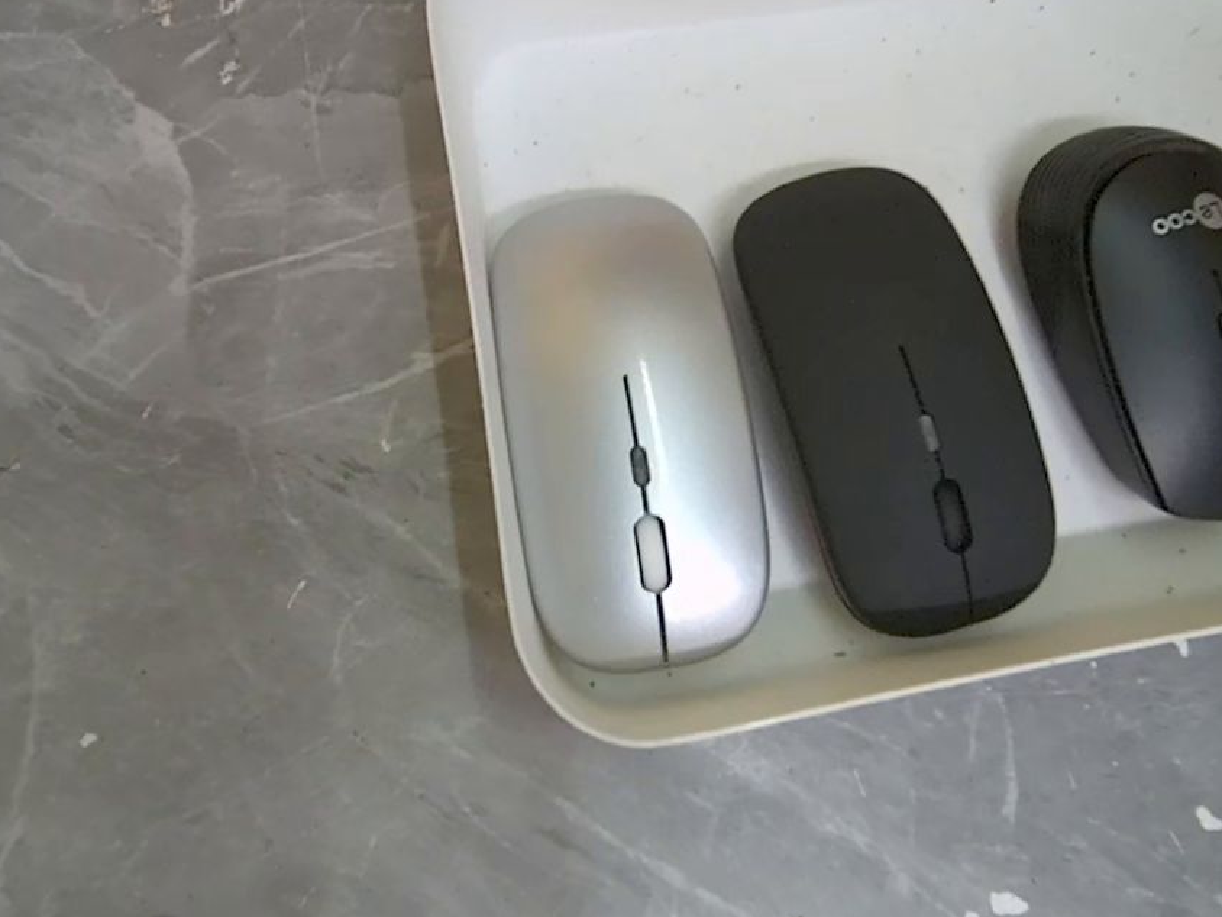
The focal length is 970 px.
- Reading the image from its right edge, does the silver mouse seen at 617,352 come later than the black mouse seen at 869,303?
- yes
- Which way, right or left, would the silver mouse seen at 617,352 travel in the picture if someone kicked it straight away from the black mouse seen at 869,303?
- left
